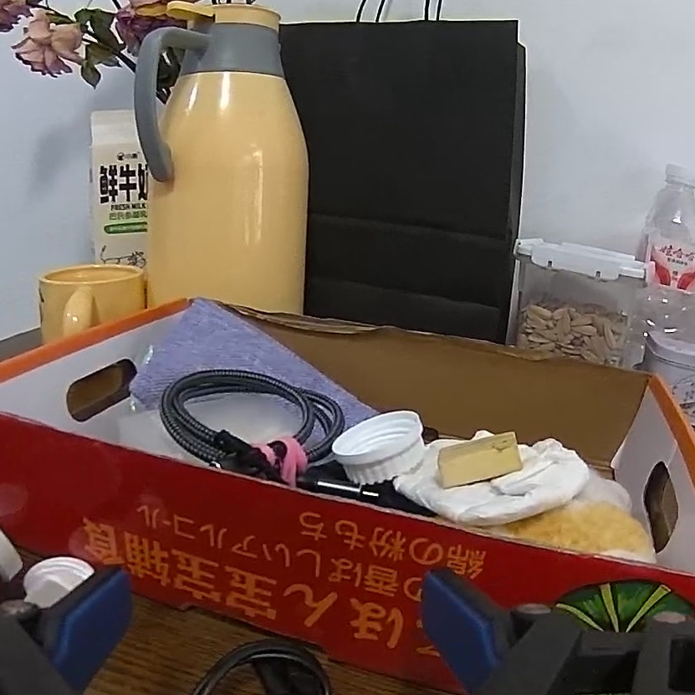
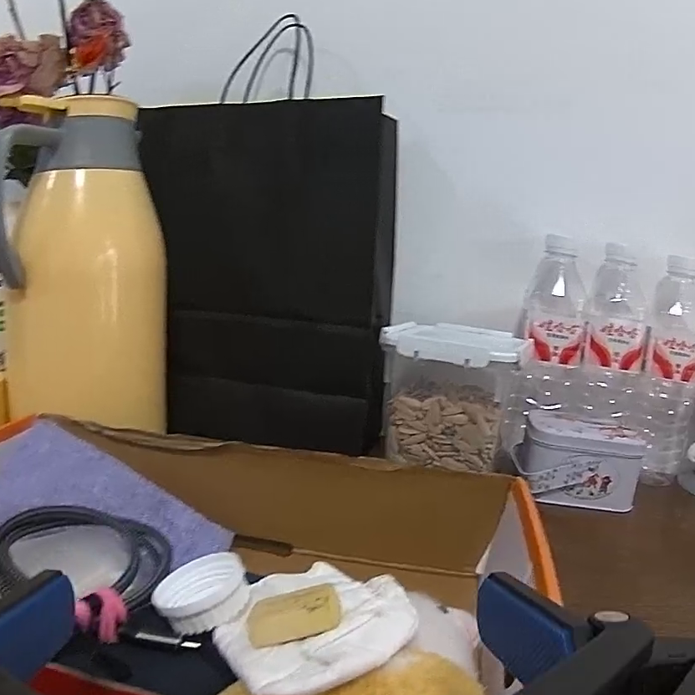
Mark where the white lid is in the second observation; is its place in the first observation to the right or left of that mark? right
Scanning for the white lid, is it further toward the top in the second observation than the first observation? no
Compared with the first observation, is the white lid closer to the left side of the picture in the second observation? yes
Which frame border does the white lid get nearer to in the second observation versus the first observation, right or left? left
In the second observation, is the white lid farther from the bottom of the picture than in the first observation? no
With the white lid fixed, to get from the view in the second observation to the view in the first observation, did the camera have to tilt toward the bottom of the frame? yes
